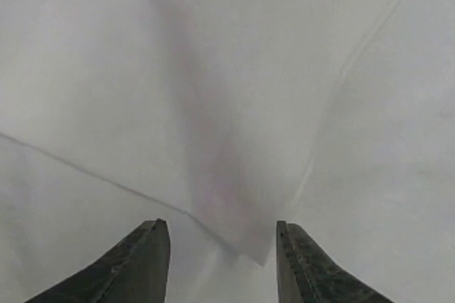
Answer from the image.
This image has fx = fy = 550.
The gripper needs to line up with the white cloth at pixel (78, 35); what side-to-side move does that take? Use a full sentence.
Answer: In the left-right direction, the white cloth at pixel (78, 35) is displaced from the claw by 4.4 cm left.
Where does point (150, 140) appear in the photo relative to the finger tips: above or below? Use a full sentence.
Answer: Point (150, 140) appears above the finger tips in the photo.
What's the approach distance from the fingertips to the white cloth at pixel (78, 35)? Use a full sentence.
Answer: Measured along the approach axis, the fingertips are short of the white cloth at pixel (78, 35) by 5.7 cm.
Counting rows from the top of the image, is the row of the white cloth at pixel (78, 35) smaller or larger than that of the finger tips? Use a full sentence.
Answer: The row number is smaller for the white cloth at pixel (78, 35).
